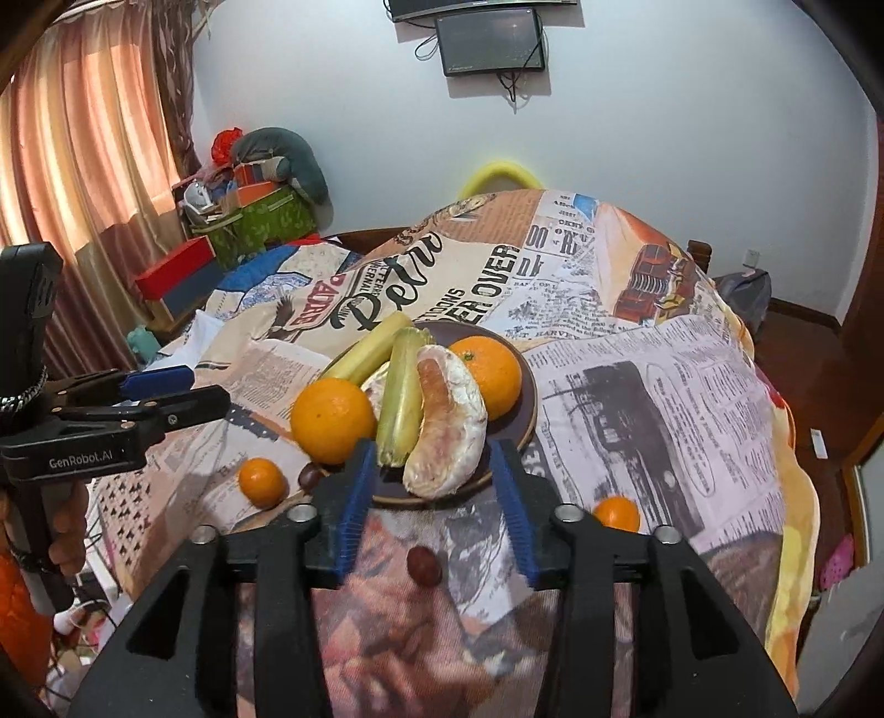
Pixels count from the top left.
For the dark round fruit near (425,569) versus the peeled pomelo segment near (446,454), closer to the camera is the dark round fruit.
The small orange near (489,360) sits 24 cm from the camera.
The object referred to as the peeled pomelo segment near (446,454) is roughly 9 cm long.
